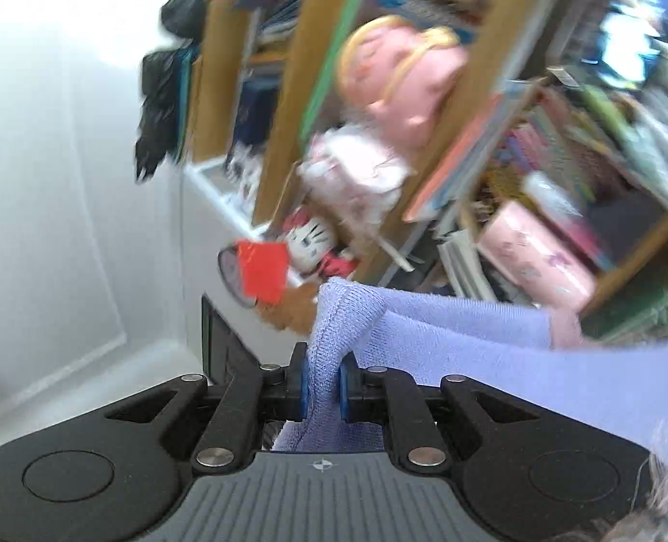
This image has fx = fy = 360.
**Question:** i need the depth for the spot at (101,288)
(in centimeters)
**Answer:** 173.3cm

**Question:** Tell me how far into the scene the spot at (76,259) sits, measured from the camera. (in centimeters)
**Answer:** 146.8cm

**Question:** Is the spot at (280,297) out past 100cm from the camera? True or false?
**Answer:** false

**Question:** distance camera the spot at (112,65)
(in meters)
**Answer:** 0.918m

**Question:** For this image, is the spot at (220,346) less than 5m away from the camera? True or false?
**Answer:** true

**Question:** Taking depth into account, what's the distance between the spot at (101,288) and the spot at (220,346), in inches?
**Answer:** 32.7in

